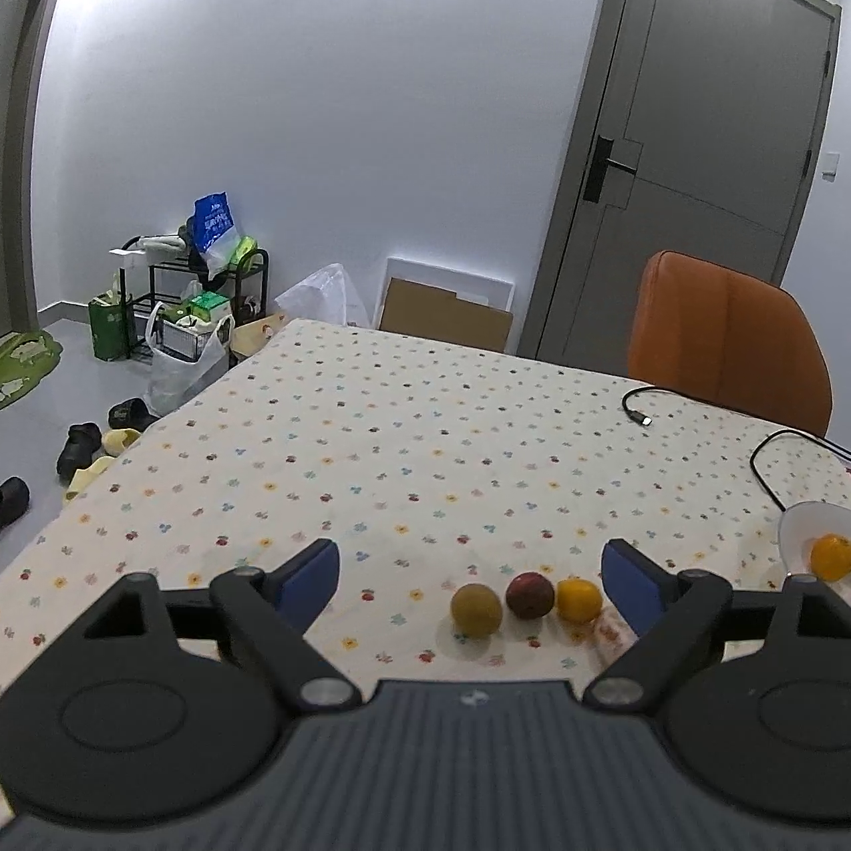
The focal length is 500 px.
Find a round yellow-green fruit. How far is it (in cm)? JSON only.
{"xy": [476, 611], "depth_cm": 23.1}
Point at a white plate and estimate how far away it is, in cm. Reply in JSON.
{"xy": [806, 520], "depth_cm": 33.2}
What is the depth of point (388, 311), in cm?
172.2
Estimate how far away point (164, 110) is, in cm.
142.1
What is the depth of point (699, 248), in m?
1.557
